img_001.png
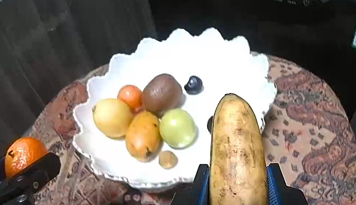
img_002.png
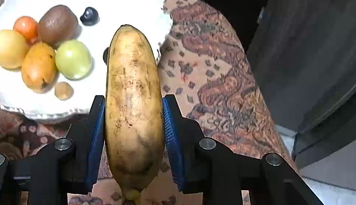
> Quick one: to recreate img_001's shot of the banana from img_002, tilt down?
no
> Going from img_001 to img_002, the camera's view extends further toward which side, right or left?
right
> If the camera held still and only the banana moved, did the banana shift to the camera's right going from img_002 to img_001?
yes
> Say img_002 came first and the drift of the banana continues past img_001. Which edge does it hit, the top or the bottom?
the bottom
